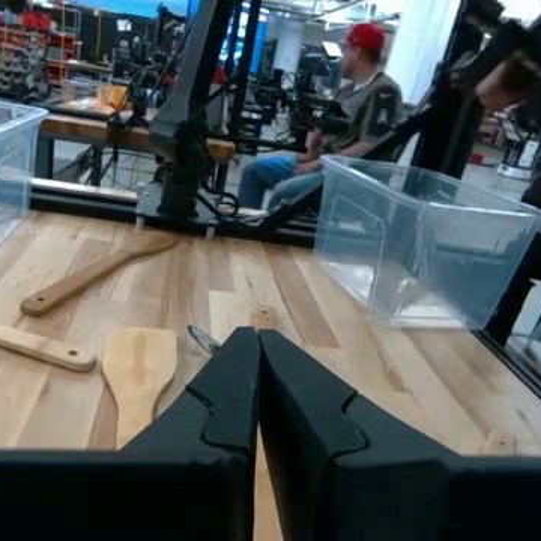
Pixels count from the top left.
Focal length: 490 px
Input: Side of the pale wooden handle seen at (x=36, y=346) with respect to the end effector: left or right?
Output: left
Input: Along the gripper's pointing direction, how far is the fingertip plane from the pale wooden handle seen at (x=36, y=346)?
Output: about 22.8 cm
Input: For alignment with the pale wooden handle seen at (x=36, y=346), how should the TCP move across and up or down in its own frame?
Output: 14.3 cm left / 12.0 cm down
